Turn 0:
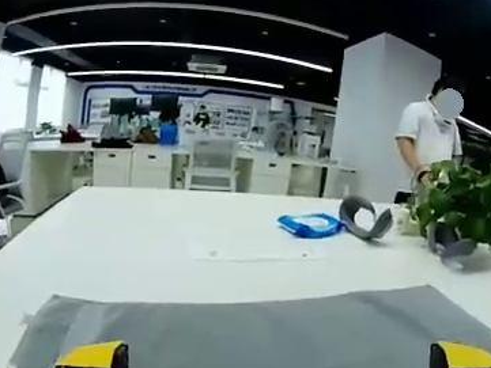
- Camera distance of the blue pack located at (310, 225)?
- 0.77 meters.
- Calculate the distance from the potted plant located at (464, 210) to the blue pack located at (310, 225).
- 0.46 meters.
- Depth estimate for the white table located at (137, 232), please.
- 0.65 meters.
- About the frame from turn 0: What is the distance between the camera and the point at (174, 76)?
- 6.09 meters.
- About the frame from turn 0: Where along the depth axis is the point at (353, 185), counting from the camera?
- 3.53 meters.
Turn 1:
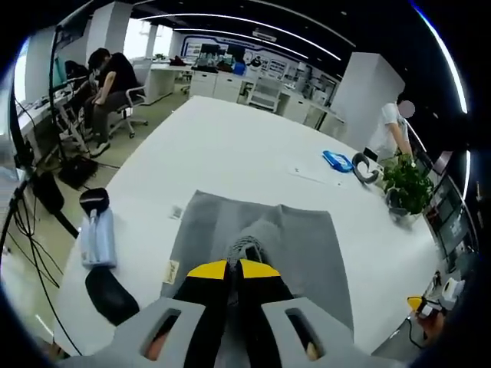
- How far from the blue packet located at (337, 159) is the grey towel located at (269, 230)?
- 0.55 meters.
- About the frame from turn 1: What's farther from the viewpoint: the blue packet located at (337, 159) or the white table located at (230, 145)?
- The blue packet.
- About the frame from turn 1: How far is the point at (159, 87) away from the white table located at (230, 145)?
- 3.16 meters.
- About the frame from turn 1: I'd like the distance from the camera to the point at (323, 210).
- 0.40 meters.
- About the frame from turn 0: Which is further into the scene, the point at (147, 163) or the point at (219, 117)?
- The point at (219, 117).
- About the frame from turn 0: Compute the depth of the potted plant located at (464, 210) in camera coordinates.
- 0.64 meters.
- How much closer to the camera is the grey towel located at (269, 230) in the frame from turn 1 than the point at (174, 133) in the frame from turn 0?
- 3.31 meters.
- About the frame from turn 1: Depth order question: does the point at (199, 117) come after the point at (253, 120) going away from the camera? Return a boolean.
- False
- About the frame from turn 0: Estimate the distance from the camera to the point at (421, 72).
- 3.27 meters.
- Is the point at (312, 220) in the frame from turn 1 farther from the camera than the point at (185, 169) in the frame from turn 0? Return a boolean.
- False
